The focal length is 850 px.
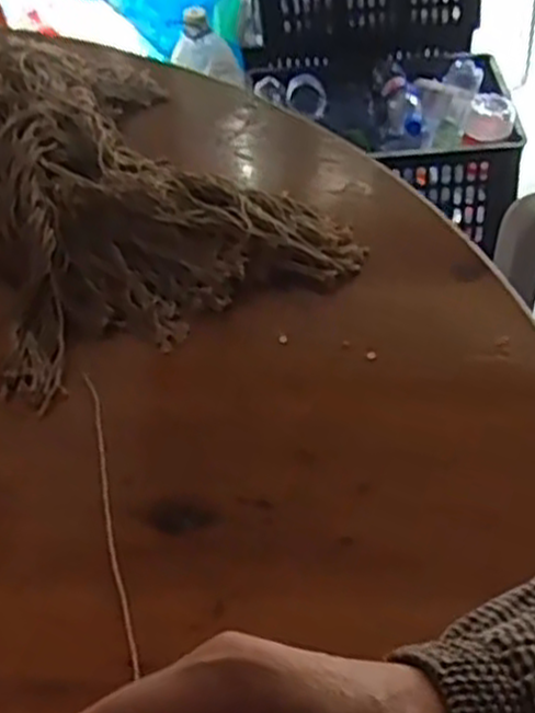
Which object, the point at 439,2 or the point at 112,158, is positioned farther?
the point at 439,2

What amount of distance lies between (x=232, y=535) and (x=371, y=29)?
147.3 cm

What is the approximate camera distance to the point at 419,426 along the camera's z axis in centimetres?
45.8

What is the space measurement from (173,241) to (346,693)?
0.380m

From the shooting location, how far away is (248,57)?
1.832m

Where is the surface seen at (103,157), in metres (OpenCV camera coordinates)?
(-0.106, -0.130, 0.602)

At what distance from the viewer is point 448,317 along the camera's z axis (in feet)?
1.665

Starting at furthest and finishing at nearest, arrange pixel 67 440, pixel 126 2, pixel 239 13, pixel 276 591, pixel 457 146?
pixel 126 2 → pixel 239 13 → pixel 457 146 → pixel 67 440 → pixel 276 591

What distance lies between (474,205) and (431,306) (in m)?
1.128

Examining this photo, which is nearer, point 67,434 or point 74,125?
point 67,434

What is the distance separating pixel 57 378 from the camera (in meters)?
0.505

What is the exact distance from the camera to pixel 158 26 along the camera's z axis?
2109 millimetres

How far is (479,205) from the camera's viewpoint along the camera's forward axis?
1.582 m

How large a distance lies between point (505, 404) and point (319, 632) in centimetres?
17.0

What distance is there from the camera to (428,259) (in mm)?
551

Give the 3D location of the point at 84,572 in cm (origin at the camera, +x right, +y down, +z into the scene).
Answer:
(-8.7, 10.5, 41.4)

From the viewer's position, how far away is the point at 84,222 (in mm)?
555

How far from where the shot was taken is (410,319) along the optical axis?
1.672 ft

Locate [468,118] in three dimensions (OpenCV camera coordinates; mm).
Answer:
(355, -413, 1517)

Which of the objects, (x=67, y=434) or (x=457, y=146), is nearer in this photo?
(x=67, y=434)

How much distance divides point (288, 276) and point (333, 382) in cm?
8.8

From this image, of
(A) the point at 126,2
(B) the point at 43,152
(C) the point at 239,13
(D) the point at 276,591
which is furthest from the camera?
(A) the point at 126,2

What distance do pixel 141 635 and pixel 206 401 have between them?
0.475ft
